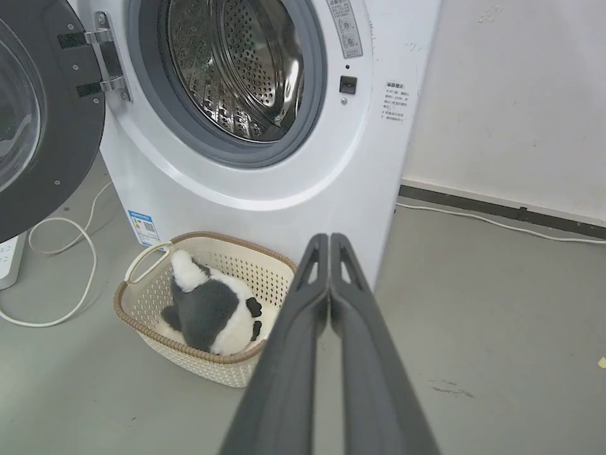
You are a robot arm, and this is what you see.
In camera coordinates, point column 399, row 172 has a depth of 17 inches.
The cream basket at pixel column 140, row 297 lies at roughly 23 inches from the camera.
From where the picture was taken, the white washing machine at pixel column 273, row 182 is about 22 inches away.
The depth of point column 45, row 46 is 17 inches.
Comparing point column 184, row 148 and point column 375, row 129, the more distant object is point column 184, row 148.
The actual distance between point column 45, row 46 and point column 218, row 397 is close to 24 inches.
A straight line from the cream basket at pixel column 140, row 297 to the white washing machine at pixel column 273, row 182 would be 13 inches long.
